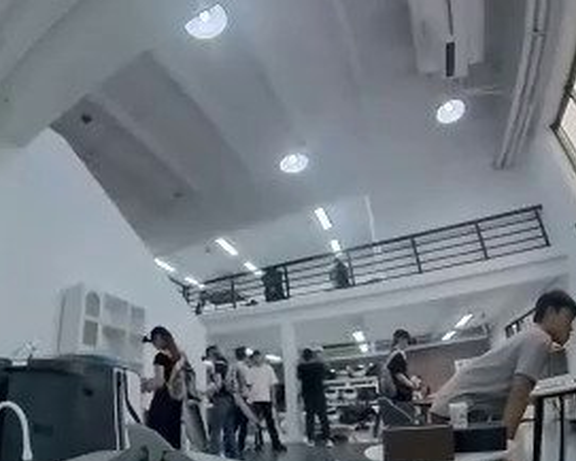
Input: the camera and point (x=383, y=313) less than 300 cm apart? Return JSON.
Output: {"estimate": false}
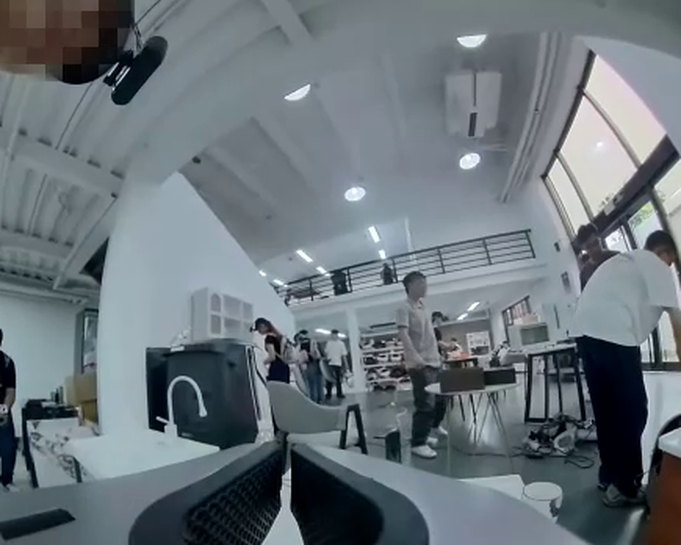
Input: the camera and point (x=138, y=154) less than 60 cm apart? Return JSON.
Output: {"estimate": false}
